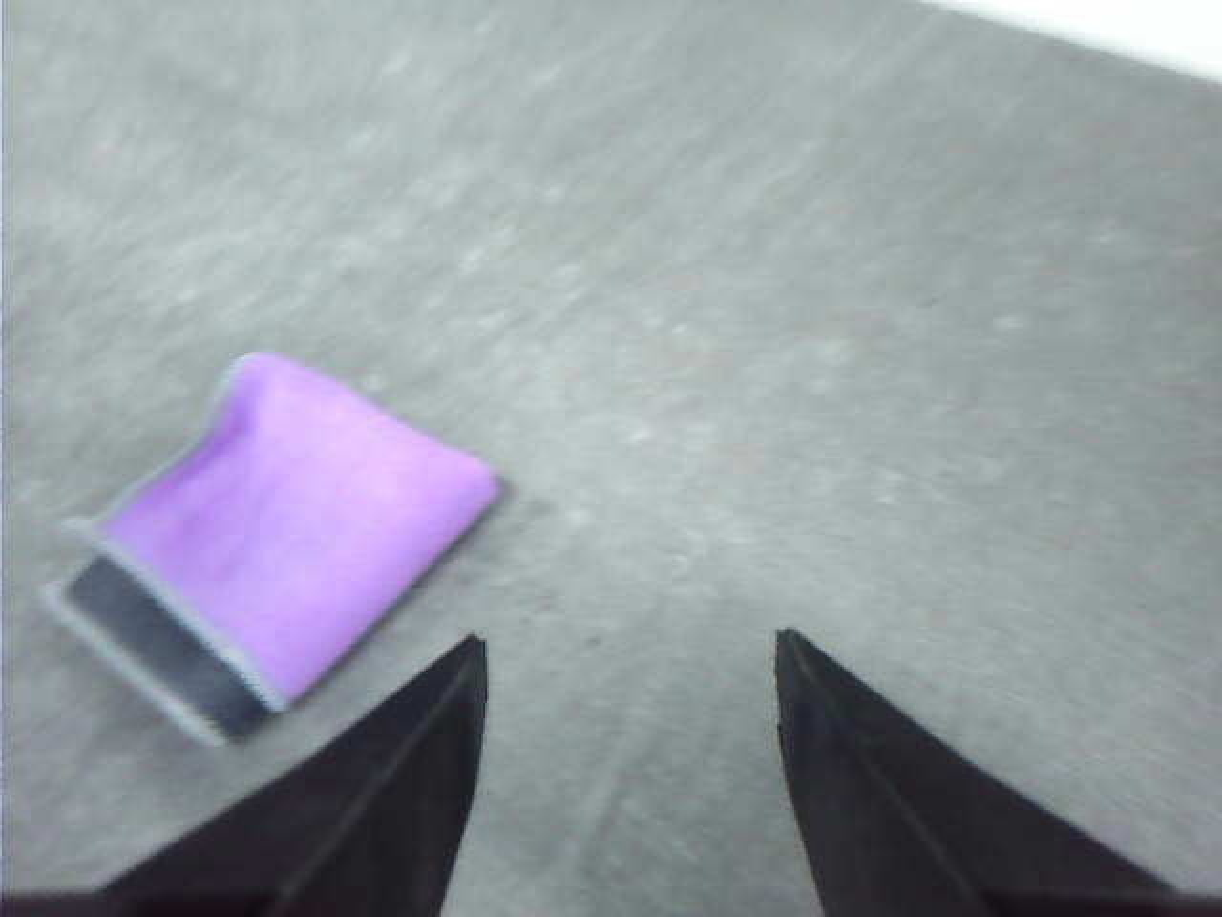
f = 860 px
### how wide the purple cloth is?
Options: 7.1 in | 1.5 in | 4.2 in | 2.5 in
4.2 in

